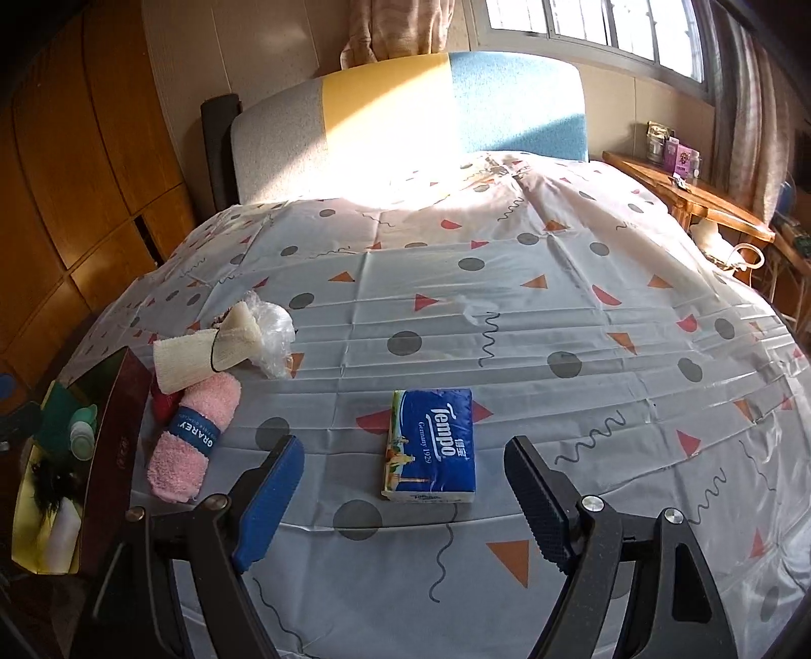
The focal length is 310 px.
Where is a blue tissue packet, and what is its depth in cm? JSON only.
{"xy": [429, 451], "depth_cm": 17.8}
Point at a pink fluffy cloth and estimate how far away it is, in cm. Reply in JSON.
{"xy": [176, 472], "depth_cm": 17.3}
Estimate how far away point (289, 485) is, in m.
0.097
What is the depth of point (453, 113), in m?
0.656
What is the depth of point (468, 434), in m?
0.184
